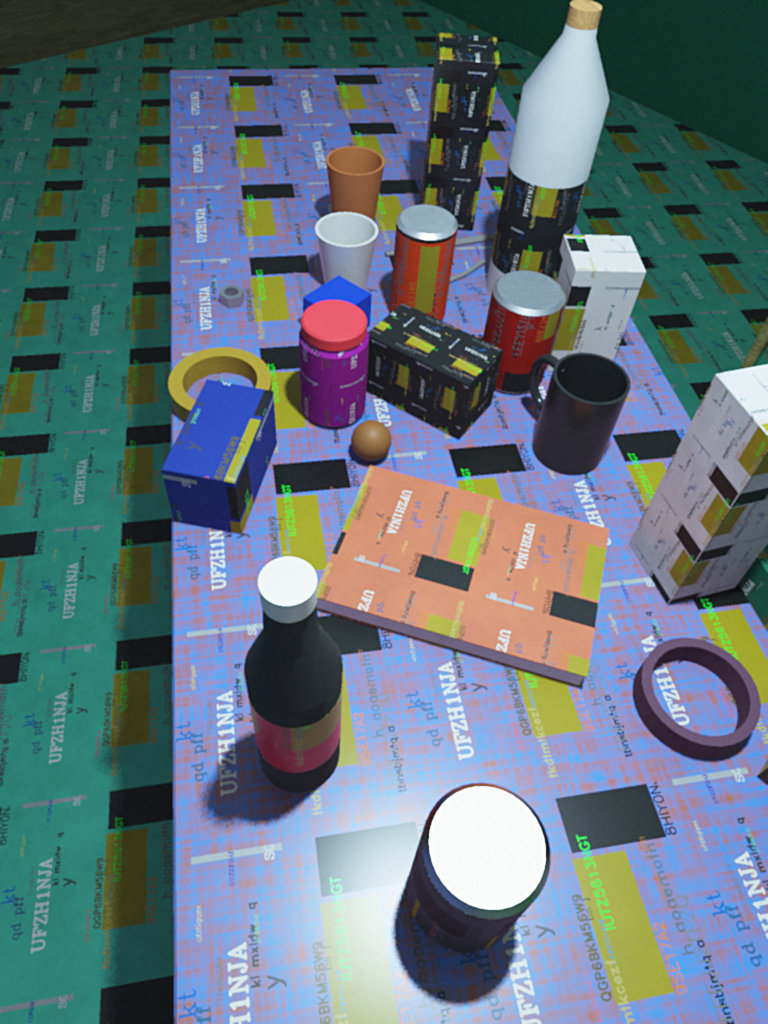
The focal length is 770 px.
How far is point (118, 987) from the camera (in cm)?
120.1
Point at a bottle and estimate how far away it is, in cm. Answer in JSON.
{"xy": [552, 149], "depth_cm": 78.5}
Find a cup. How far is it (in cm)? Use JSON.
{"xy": [355, 186], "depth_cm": 93.7}
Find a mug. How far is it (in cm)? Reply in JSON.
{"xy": [572, 419], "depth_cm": 71.5}
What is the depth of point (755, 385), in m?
0.552
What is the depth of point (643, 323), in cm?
234.7
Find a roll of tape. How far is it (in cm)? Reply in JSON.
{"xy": [723, 671], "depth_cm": 62.9}
